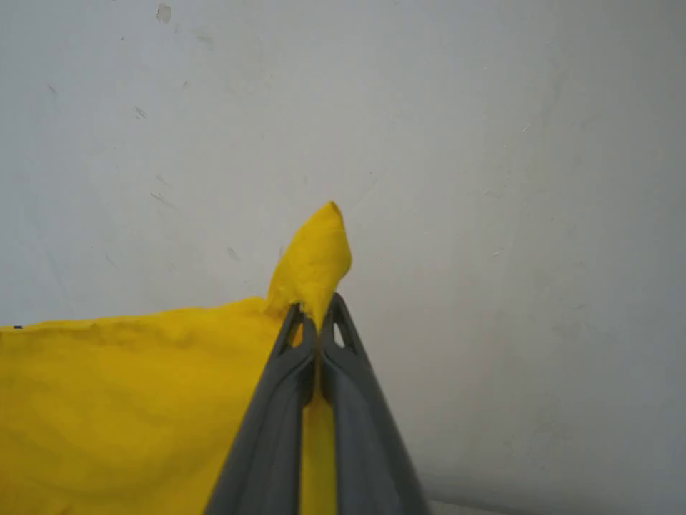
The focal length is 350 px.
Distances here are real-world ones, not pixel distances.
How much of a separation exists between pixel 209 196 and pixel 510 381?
38.5 cm

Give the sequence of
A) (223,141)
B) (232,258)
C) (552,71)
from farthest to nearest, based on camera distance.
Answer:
(232,258)
(223,141)
(552,71)

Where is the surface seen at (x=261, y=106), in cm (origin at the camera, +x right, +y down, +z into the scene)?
(-7.6, -14.0, 32.2)

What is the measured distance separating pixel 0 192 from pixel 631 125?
0.732 meters

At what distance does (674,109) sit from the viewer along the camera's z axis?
25.3 centimetres

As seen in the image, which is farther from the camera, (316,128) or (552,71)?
(316,128)

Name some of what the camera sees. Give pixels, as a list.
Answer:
- shirt (78,401)

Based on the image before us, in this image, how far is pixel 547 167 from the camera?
290mm

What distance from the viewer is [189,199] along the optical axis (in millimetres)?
387

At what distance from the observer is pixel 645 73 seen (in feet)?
0.815

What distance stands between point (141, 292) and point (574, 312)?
1.699 feet

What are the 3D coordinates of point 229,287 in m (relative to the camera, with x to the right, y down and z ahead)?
(-0.142, 0.038, 0.430)

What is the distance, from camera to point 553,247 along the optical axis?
317mm

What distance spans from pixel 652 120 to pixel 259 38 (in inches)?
12.27

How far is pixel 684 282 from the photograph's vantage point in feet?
1.000

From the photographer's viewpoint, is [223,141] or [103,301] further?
[103,301]

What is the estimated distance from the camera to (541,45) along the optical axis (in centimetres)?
25.5

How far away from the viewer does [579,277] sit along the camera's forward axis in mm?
324
